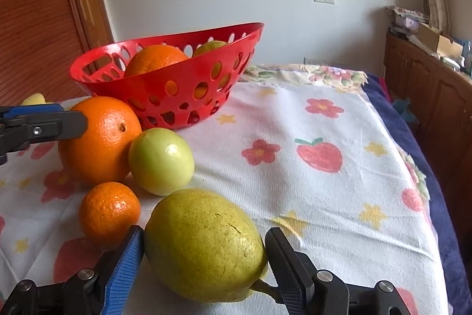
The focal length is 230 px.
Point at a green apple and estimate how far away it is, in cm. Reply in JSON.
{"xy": [160, 157], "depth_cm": 15.4}
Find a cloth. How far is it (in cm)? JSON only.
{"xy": [309, 159], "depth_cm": 19.5}
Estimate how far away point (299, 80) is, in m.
0.954
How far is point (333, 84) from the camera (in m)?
0.895
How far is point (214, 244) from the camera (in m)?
0.093
